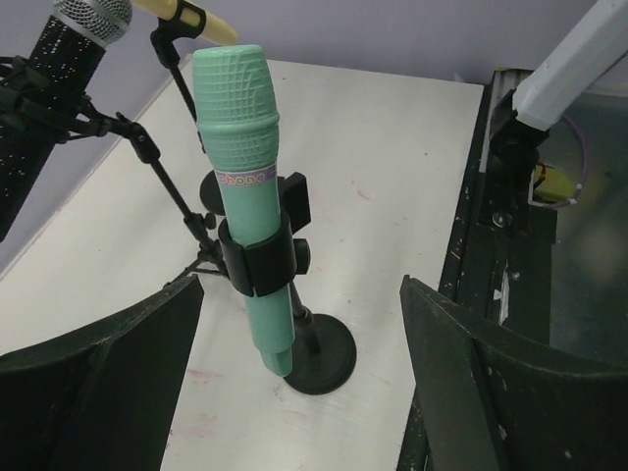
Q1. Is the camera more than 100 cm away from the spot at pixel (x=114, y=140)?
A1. nope

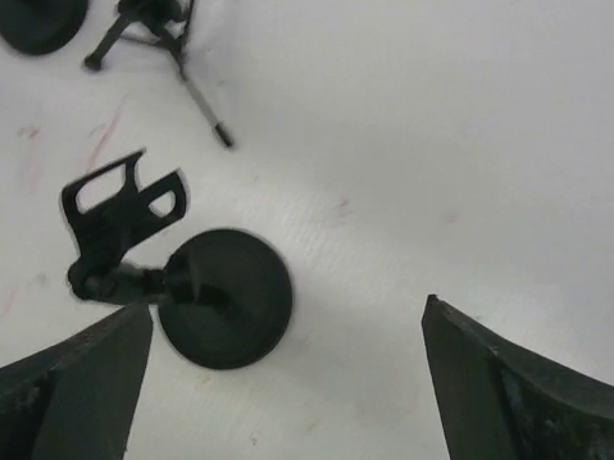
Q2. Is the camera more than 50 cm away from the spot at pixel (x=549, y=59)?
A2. nope

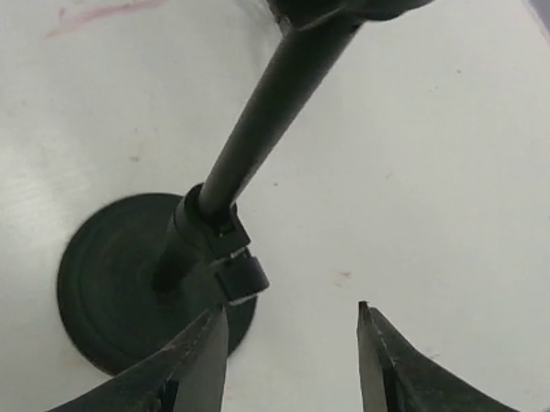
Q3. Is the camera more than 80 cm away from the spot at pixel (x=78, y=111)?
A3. nope

